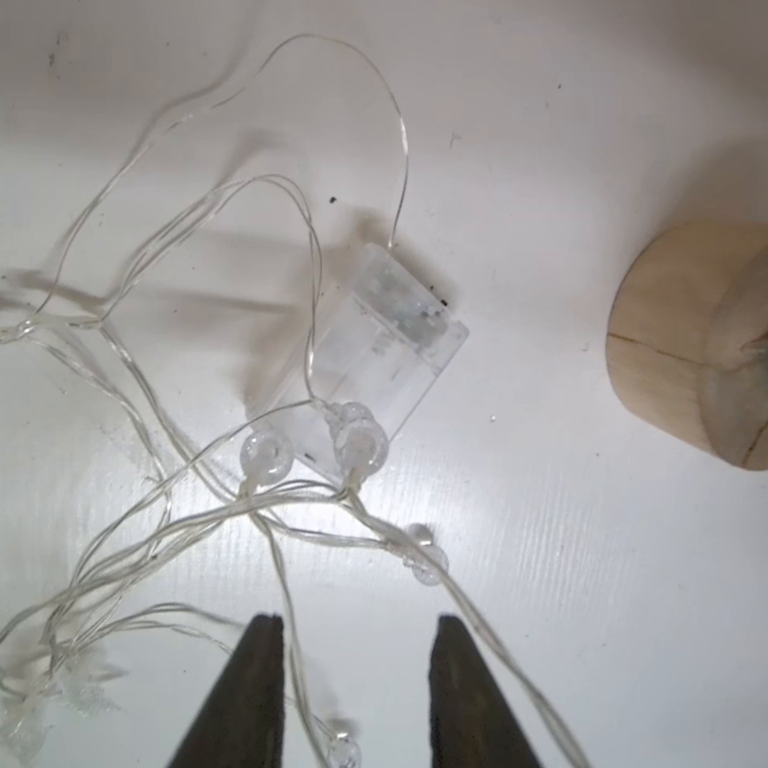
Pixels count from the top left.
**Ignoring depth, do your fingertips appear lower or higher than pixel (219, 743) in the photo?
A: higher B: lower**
A

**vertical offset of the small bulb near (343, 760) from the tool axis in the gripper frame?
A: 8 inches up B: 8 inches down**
B

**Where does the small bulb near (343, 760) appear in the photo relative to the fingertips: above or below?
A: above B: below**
B

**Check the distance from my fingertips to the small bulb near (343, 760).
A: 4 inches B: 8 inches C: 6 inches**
B

